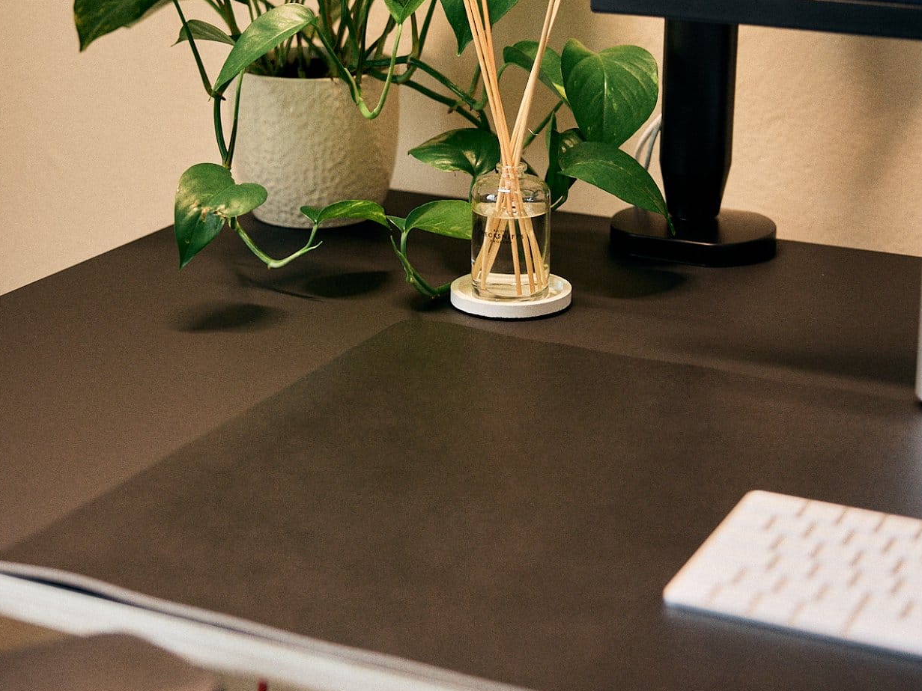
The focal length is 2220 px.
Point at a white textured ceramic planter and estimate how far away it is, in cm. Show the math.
Location: (311, 145)
Edges: (235, 141), (395, 150)
Size in the image = sqrt((395 - 235)^2 + (150 - 141)^2) = 160 px
Physical size ≈ 11.7 cm
Distance = focal length * physical size / size in the image = 2220 * 11.7 / 160 = 162.3 cm
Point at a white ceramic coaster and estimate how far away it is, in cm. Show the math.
Location: (511, 307)
Edges: (448, 299), (572, 299)
Size in the image = 572 - 448 = 124 px
Physical size ≈ 8.2 cm
Distance = focal length * physical size / size in the image = 2220 * 8.2 / 124 = 146.8 cm
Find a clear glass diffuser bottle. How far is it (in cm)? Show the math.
Location: (509, 235)
Edges: (509, 168), (511, 301)
Size in the image = sqrt((511 - 509)^2 + (301 - 168)^2) = 133 px
Physical size ≈ 8.8 cm
Distance = focal length * physical size / size in the image = 2220 * 8.8 / 133 = 146.9 cm
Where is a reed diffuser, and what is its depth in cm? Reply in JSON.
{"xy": [511, 181], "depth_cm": 144.9}
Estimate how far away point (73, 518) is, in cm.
118.2
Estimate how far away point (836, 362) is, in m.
1.387
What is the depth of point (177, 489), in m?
1.211
